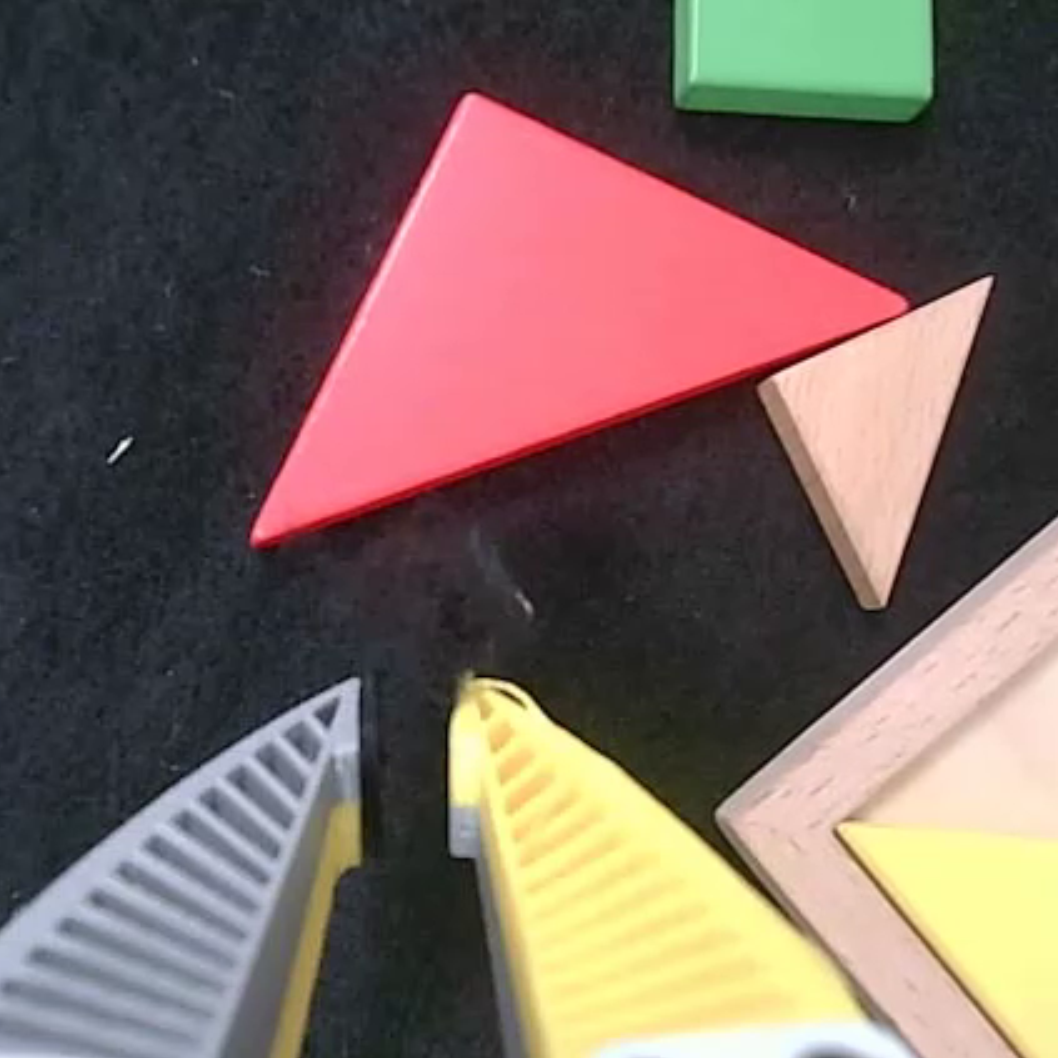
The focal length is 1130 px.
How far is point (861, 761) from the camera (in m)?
0.153
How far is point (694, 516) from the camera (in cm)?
15.6
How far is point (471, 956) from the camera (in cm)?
14.9
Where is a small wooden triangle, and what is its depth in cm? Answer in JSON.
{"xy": [884, 433], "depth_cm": 15.1}
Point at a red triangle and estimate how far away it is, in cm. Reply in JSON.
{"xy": [536, 333], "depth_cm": 14.8}
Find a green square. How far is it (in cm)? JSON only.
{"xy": [804, 36], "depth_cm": 15.7}
